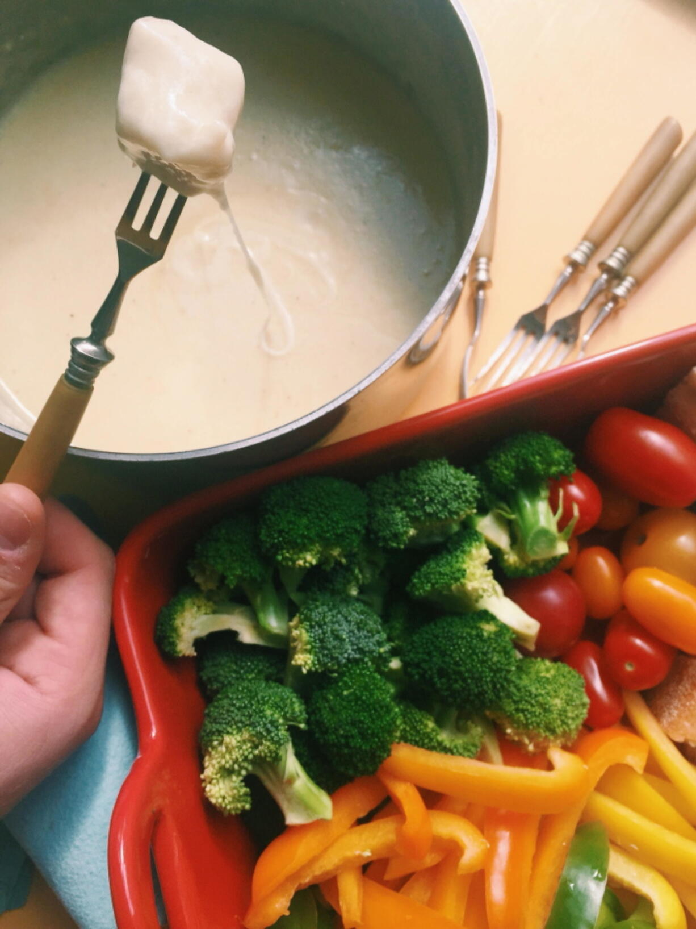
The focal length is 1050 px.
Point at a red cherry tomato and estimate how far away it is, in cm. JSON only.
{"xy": [550, 609], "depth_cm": 40.4}
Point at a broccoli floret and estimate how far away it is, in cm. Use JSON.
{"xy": [257, 750], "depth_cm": 36.3}
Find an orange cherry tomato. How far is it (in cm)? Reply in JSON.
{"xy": [599, 580], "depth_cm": 41.7}
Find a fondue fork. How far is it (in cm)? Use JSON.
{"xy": [482, 274], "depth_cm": 41.6}
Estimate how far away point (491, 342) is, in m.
0.420
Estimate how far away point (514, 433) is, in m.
0.401
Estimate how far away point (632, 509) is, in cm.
42.8
